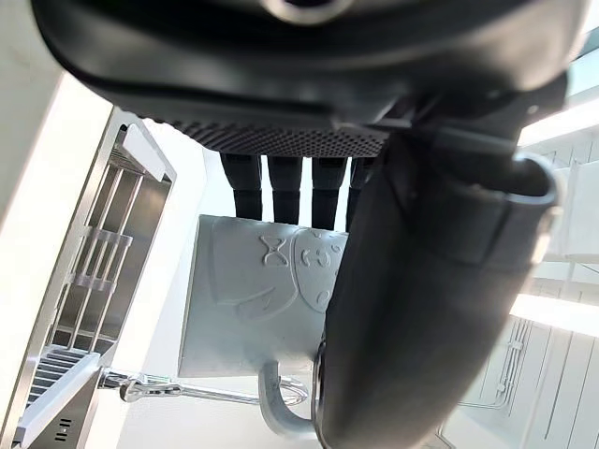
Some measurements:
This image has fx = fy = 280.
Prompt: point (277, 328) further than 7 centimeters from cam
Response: Yes

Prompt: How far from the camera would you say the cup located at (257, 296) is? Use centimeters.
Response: 10.4 centimeters

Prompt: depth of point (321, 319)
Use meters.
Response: 0.106 meters

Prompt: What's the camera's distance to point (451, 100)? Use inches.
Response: 1.8 inches

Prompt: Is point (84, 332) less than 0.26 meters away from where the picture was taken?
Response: No

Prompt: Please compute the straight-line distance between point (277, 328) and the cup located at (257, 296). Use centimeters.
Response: 1.4 centimeters

